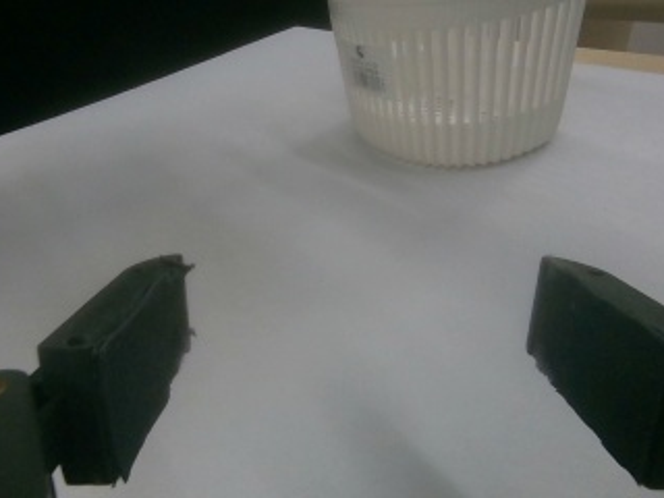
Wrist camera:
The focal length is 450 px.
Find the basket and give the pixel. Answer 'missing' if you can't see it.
(457,79)
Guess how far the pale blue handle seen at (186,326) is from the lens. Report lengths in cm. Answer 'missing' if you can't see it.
missing
